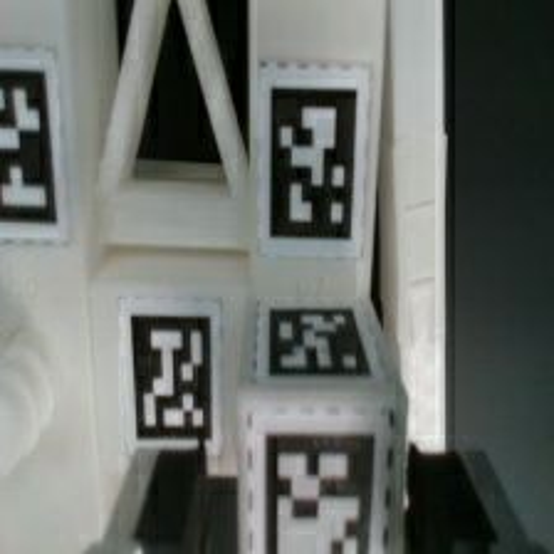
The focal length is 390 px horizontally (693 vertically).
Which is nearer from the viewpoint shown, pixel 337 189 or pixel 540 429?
pixel 337 189

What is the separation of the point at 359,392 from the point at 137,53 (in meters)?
0.07

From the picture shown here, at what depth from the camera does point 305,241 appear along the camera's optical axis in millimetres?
94

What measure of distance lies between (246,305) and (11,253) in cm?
5.6

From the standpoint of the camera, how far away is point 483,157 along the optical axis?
0.18m

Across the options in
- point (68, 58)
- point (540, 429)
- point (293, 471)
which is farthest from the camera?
point (540, 429)

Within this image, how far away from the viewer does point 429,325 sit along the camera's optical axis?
0.10m

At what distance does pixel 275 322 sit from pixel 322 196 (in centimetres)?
2.4

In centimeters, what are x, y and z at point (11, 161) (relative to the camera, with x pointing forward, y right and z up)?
(9.0, -6.2, 1.4)

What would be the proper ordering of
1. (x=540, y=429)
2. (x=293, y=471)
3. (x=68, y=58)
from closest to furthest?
(x=293, y=471)
(x=68, y=58)
(x=540, y=429)

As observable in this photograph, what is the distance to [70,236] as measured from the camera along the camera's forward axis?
0.306 ft

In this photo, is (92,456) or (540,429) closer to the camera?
(92,456)

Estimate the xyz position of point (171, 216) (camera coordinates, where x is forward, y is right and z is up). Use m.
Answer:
(0.102, -0.028, 0.008)

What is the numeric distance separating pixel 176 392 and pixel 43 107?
0.05 m

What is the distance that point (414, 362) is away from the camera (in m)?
0.10

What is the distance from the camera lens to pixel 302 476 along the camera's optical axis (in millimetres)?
66

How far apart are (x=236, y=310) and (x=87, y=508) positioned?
0.05 m

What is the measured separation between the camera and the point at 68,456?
10.4 cm

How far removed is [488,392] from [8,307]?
0.653ft

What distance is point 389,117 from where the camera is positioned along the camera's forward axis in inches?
3.77

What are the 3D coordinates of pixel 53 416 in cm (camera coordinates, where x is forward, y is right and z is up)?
(10.1, -5.9, -2.1)

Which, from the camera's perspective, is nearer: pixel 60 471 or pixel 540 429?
pixel 60 471

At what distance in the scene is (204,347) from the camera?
0.10 metres
